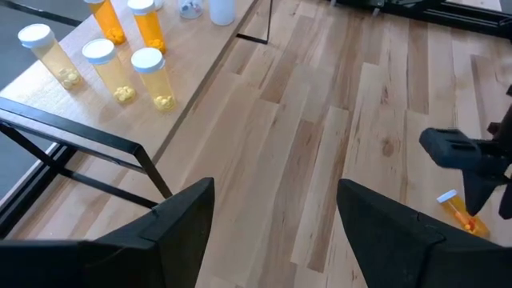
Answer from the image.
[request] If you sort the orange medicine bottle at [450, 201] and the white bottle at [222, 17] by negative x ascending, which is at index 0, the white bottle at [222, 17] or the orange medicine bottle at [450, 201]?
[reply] the orange medicine bottle
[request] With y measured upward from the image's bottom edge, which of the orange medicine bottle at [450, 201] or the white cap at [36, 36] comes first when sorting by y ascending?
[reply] the orange medicine bottle
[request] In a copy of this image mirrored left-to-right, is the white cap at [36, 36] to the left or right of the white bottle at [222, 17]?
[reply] right
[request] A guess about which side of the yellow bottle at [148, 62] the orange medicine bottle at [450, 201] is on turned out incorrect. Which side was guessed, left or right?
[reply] left
